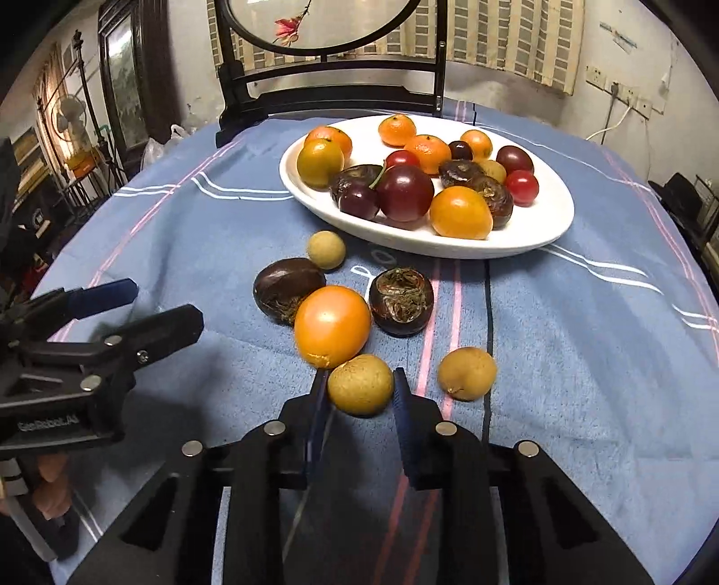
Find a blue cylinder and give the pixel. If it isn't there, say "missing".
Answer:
missing
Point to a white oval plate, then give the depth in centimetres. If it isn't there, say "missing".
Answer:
x=535, y=225, 18 cm
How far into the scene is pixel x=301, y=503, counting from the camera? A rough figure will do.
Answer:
9 cm.
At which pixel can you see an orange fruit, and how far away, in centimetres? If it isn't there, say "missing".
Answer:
x=333, y=326, 12 cm
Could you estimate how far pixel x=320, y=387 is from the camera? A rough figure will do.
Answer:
11 cm.
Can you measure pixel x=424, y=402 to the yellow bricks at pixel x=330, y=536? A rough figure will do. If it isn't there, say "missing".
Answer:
missing
